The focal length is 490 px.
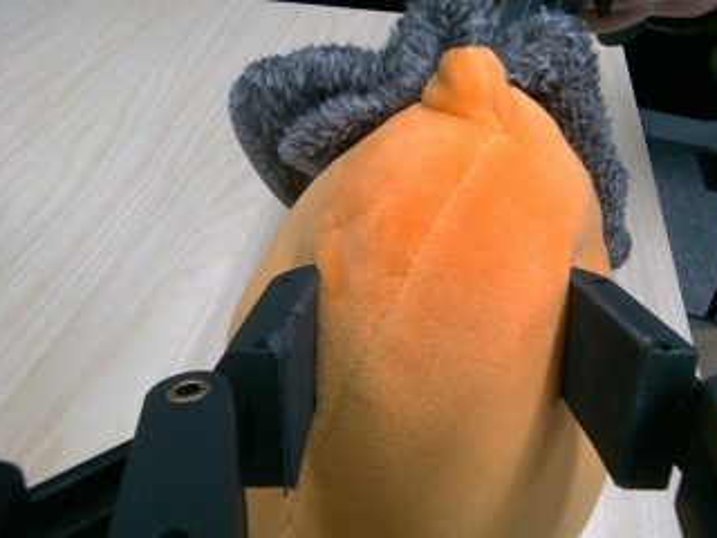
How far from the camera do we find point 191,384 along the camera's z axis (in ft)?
0.21

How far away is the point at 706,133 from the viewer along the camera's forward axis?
128.1 centimetres

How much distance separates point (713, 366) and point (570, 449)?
0.950ft

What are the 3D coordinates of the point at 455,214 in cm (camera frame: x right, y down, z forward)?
(1.7, -1.0, 8.6)

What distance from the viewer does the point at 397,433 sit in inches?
2.98

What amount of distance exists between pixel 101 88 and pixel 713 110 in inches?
52.46

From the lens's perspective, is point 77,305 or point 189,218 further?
point 189,218

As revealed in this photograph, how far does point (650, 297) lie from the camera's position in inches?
9.14

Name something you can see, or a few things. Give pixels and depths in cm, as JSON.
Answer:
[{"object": "orange plush toy", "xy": [447, 279], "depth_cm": 8.0}]

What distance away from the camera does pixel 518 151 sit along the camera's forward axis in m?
0.09

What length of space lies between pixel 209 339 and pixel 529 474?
17.7 cm

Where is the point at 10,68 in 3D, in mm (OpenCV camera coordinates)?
(-272, -158, 401)

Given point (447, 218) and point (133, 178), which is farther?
point (133, 178)

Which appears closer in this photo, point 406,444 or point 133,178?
point 406,444

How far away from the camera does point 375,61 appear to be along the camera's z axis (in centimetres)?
14.3

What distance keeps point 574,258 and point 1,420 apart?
23.0cm

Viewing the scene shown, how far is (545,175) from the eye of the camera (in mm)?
93

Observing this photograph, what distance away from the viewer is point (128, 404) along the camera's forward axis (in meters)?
0.21
